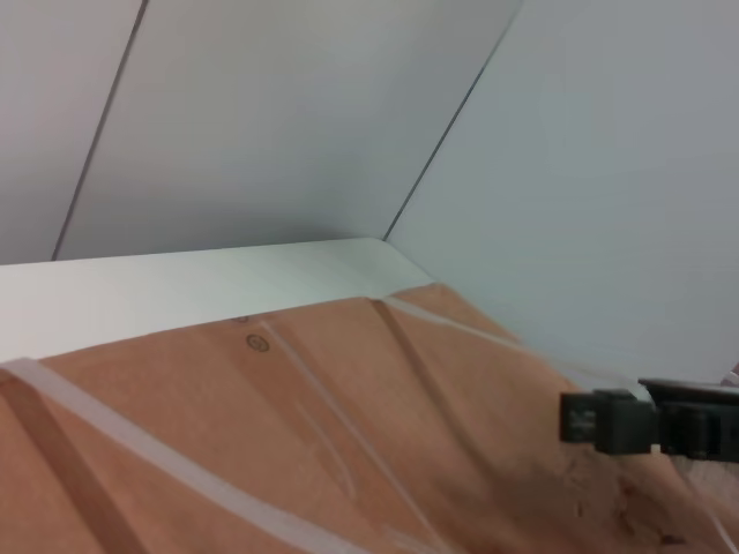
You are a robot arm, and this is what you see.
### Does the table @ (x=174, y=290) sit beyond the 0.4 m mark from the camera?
yes

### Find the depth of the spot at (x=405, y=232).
about 0.914 m

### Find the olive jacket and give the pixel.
I don't see the olive jacket anywhere in the frame.

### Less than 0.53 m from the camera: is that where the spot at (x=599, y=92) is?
no

